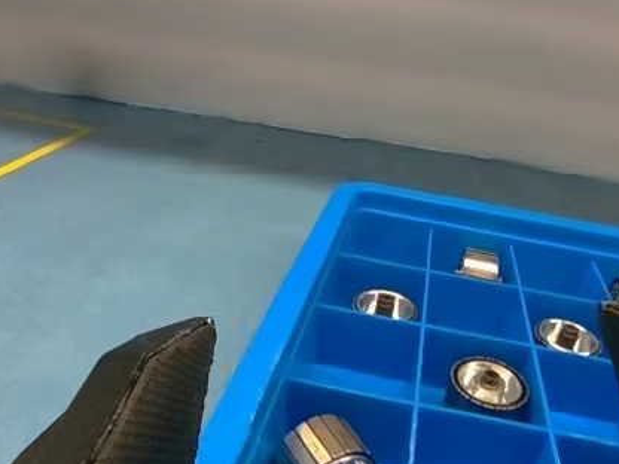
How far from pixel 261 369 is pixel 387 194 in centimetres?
17.5

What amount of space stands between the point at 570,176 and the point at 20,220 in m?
0.529

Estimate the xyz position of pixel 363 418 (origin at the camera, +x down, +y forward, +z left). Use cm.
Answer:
(7.2, 22.1, -2.1)

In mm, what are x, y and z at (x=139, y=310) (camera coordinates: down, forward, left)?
(43, 325, 92)

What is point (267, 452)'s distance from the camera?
0.197 m

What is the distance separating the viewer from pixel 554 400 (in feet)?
0.856

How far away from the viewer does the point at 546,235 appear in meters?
0.336

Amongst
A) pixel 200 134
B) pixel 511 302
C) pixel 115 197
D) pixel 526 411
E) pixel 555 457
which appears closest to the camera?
pixel 555 457

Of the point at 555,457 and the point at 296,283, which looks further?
the point at 296,283

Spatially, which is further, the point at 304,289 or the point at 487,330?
the point at 487,330

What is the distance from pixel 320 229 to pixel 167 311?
0.323ft

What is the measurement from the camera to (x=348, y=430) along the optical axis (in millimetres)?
208

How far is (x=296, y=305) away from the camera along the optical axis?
0.234m

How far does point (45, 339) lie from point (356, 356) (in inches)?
5.99

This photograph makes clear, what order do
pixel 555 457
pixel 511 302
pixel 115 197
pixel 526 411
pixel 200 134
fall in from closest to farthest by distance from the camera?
1. pixel 555 457
2. pixel 526 411
3. pixel 511 302
4. pixel 115 197
5. pixel 200 134

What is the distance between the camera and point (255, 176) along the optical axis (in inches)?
20.65

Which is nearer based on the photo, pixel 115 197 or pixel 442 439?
pixel 442 439

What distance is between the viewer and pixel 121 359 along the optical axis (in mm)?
81

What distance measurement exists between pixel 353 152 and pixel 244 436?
466mm

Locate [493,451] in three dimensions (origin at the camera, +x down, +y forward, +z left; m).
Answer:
(0.084, 0.215, -0.070)

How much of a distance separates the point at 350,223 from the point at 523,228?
102 millimetres

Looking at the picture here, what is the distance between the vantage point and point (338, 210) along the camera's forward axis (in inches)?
12.74

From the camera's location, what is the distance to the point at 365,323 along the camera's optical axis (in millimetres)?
265
